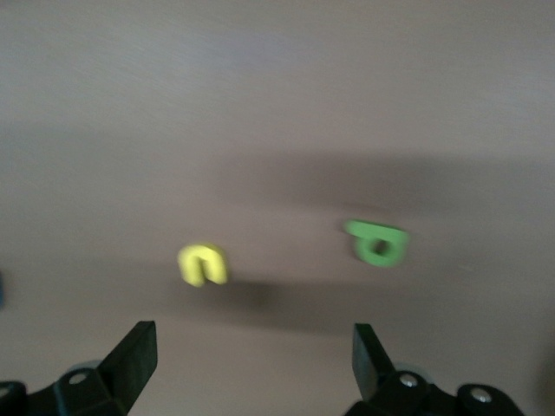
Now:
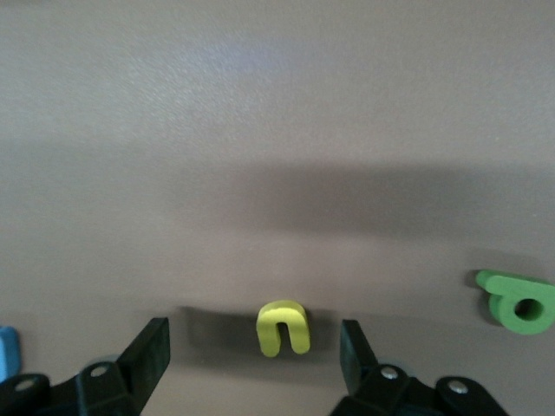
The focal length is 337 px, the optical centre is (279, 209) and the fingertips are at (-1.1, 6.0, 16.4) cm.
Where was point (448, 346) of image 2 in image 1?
[326, 277]
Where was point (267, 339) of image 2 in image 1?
[192, 271]
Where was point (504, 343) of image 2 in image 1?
[365, 274]
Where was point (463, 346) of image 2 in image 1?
[337, 276]
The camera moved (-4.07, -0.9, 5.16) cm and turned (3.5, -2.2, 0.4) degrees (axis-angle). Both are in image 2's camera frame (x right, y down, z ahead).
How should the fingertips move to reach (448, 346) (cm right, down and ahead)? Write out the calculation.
Match in image 1: (326, 277)
Lens distortion: small
Corrected for the turn = (326, 277) rotated by (-3.5, 2.2, -0.4) degrees = (341, 299)
Disparity in x = 341 − 448 = -107 px
Pixels from centre = 341 − 279 = 62 px
Depth = (focal length × move right − pixels from centre × move ahead) ÷ disparity = (337 × (-4.07) − 62 × 5.16) ÷ (-107) = (-1371.59 − 319.92) ÷ (-107) = -1691.51 ÷ (-107) = 15.8 cm
Right of the camera = (x − centre x) × depth ÷ focal length = (448 − 279) × 15.8 ÷ 337 = 7.9 cm
Down from the camera = (y − centre y) × depth ÷ focal length = (346 − 209) × 15.8 ÷ 337 = 6.4 cm
From the fingertips = (right, down, depth) − fingertips = (7.9, 6.4, 15.8) − (-1.1, 6.0, 16.4) = (9.0, 0.4, -0.6) cm
Between the fingers? no
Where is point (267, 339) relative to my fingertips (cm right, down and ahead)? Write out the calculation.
Match in image 1: (192, 271)
Lens distortion: small
Corrected for the turn = (192, 271) rotated by (-3.5, 2.2, -0.4) degrees = (205, 292)
Disparity in x = 205 − 267 = -62 px
Pixels from centre = 205 − 279 = -74 px
Depth = (focal length × move right − pixels from centre × move ahead) ÷ disparity = (337 × (-4.07) − (-74) × 5.16) ÷ (-62) = (-1371.59 − (-381.84)) ÷ (-62) = -989.75 ÷ (-62) = 16.0 cm
Right of the camera = (x − centre x) × depth ÷ focal length = (267 − 279) × 16.0 ÷ 337 = -0.6 cm
Down from the camera = (y − centre y) × depth ÷ focal length = (339 − 209) × 16.0 ÷ 337 = 6.2 cm
From the fingertips = (right, down, depth) − fingertips = (-0.6, 6.2, 16.0) − (-1.1, 6.0, 16.4) = (0.5, 0.2, -0.4) cm
Between the fingers? yes
